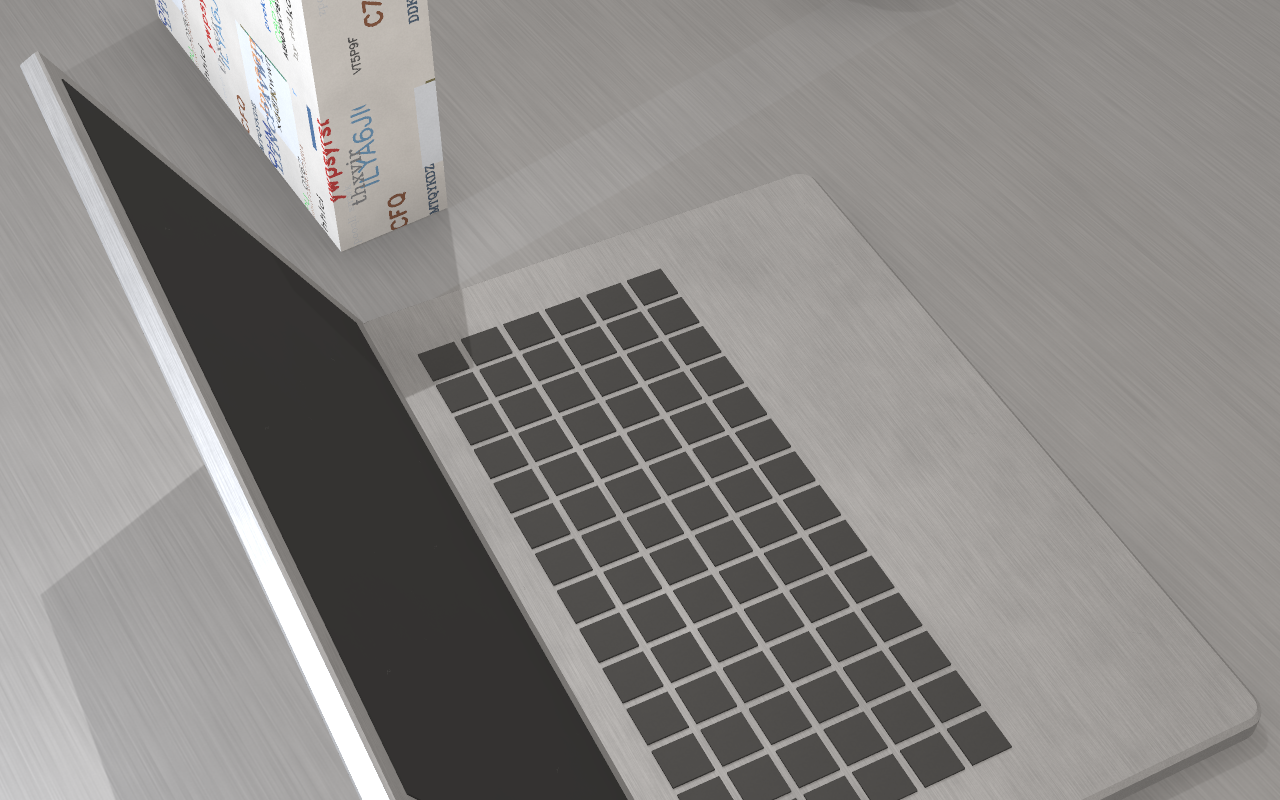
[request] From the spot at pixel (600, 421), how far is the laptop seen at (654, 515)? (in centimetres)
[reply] About 5.2 centimeters.
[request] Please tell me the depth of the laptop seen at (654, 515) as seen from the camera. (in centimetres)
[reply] About 73.1 centimeters.
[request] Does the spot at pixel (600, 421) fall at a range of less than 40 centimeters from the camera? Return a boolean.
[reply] False
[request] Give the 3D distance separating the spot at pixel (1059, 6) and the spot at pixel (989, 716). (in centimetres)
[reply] About 43.2 centimeters.
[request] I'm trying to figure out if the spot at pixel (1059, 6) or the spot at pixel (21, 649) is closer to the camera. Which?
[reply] The spot at pixel (21, 649).
